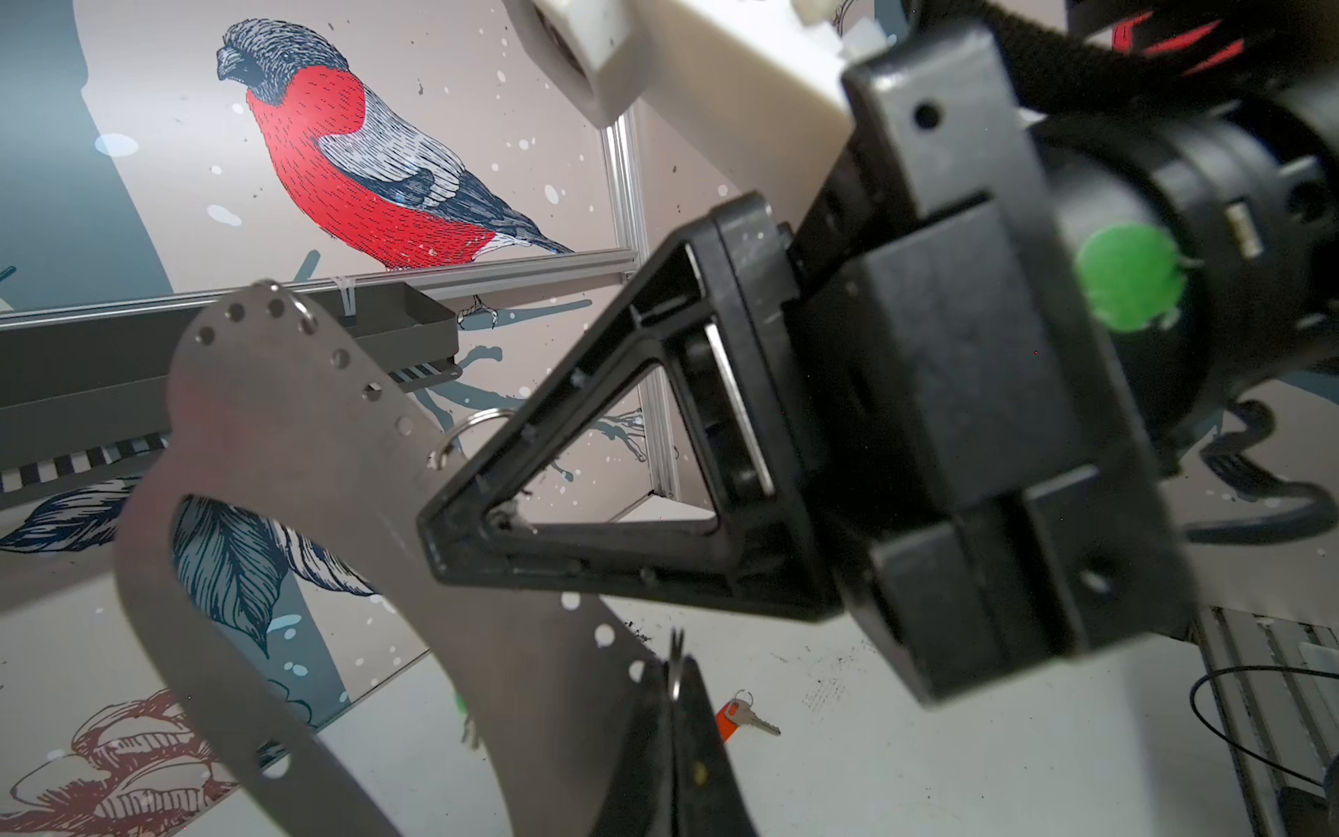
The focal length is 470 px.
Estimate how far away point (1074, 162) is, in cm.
7.4
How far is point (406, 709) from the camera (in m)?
0.513
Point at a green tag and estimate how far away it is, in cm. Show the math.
Pixel: (1127, 263)
Opposite edges: (1114, 226), (1150, 321)
Size in pixels = sqrt((1150 - 1114)^2 + (321 - 226)^2) = 102 px
Actual size ≈ 1.4 cm
Distance = focal length * actual size / size in pixels = 470 * 1.4 / 102 = 6.5 cm
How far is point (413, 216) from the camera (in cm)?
58.1
